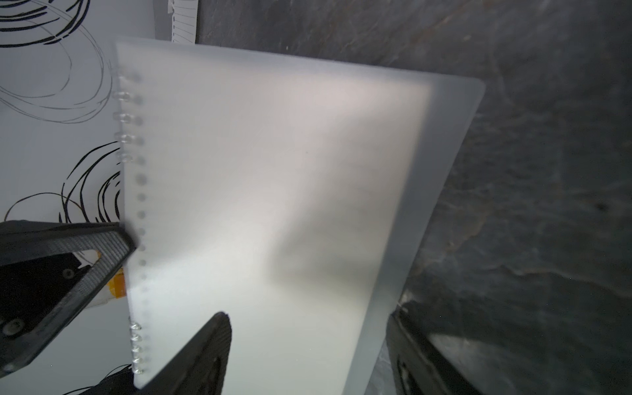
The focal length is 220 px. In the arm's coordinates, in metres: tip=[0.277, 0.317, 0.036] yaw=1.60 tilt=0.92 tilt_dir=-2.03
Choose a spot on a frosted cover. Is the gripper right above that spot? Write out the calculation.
Frosted cover: pixel (273, 191)
Where the gripper would land: (336, 308)
Gap right in the image ~ -0.018 m
Gap up in the image ~ 0.052 m
Image right, in the arm's axes = (cos(yaw), sin(yaw)) = (cos(1.60), sin(1.60)) = (-0.029, 1.000)
Image up, in the arm's axes = (-sin(yaw), cos(yaw)) = (-1.000, -0.029)
Move = gap right * image right + gap up * image up = -0.018 * (-0.029, 1.000) + 0.052 * (-1.000, -0.029) = (-0.051, -0.020) m
New position = tip + move = (0.277, 0.317) + (-0.051, -0.020) = (0.226, 0.297) m
Length of the move = sqrt((-0.051)**2 + (-0.020)**2) = 0.055 m
Lined up (within 0.02 m)? 0.055 >= 0.02, so no
